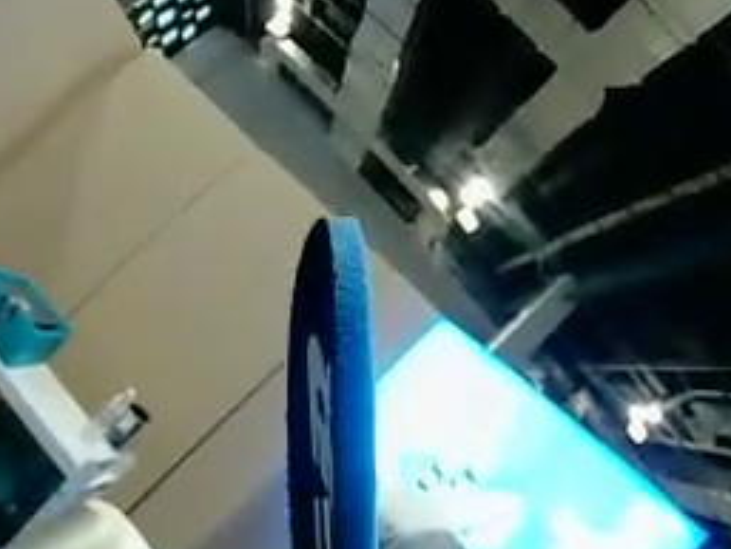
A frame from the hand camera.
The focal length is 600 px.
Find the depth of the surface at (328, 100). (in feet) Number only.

25.5

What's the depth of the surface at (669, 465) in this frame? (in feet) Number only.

22.1

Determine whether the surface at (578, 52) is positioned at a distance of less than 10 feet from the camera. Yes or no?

No.

